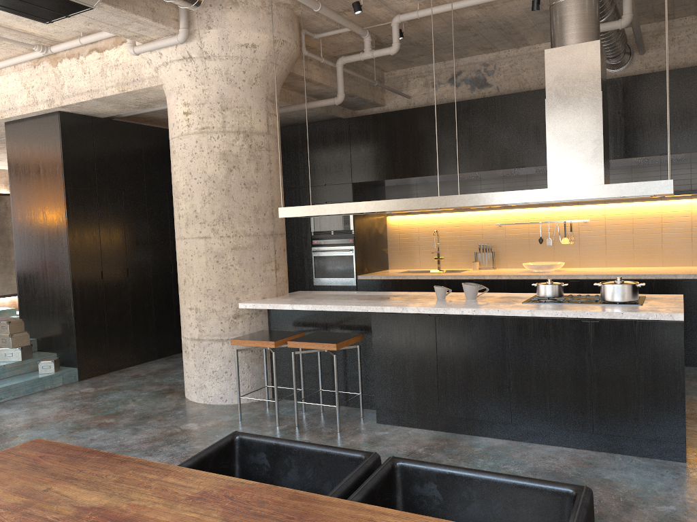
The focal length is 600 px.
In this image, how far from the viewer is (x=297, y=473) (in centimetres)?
237

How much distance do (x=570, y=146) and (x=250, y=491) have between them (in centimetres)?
338

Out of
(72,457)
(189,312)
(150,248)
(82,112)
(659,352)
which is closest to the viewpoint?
(72,457)

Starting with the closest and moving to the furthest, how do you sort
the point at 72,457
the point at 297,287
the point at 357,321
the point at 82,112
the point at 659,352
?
the point at 72,457, the point at 659,352, the point at 357,321, the point at 82,112, the point at 297,287

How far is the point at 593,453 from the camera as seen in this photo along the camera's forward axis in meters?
4.01

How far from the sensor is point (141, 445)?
15.0 ft

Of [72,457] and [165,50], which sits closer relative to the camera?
[72,457]

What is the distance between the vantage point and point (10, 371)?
646 centimetres

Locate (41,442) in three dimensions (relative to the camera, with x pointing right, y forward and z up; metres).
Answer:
(-1.26, 2.47, -0.74)

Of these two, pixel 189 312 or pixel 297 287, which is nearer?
pixel 189 312

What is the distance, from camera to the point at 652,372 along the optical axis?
12.6 ft

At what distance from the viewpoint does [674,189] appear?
7.01 meters

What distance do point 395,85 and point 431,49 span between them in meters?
1.07

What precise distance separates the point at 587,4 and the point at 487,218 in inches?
160

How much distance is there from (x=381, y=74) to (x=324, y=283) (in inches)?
122

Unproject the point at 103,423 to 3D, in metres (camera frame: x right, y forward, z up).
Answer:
(-2.11, 5.20, -1.40)

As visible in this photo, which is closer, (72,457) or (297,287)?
(72,457)

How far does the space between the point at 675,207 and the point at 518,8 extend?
295cm

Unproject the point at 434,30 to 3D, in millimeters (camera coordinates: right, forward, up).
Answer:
(985, 6903, 2643)

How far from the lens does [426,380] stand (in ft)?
15.1

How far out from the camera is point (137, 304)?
7544 mm

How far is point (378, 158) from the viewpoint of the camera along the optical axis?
7.69 m

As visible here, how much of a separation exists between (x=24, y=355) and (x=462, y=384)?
16.0 feet
